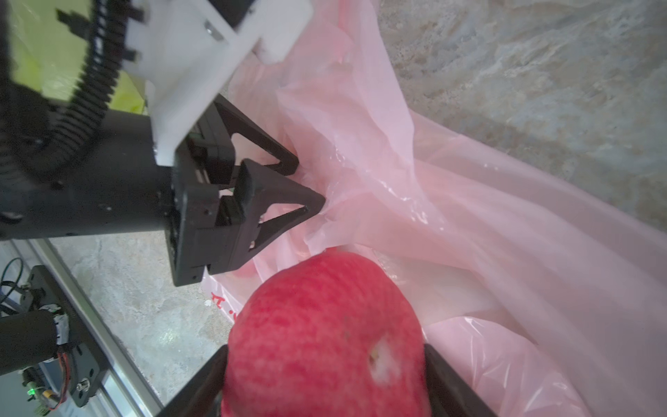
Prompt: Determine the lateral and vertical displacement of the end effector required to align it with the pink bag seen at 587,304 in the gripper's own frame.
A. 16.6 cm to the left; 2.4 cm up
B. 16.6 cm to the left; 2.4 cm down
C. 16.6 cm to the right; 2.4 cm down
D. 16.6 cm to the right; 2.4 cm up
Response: C

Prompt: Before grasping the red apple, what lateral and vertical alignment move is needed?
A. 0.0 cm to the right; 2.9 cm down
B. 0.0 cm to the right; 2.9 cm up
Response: B

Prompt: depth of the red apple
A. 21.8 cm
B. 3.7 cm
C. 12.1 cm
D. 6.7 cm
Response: D

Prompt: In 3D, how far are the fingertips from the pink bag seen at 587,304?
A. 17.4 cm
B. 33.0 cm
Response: A

